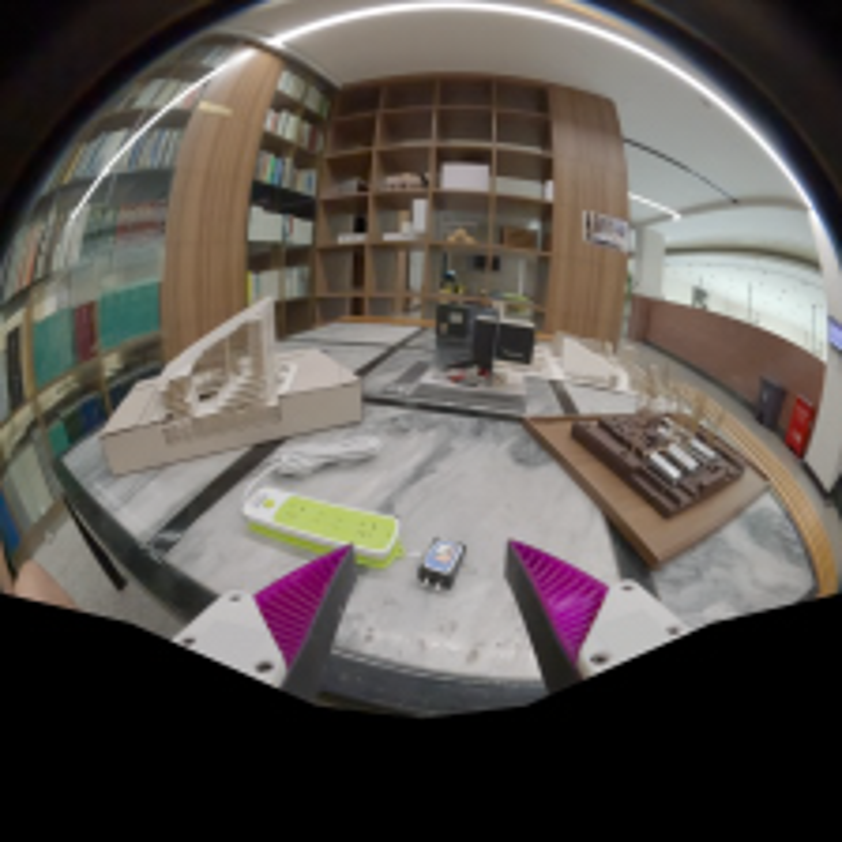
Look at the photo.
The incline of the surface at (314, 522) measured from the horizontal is 1 degree.
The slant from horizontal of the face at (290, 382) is 4 degrees.
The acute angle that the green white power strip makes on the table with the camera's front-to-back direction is 80 degrees.
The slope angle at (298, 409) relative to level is 89 degrees.
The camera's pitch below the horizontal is 25 degrees.
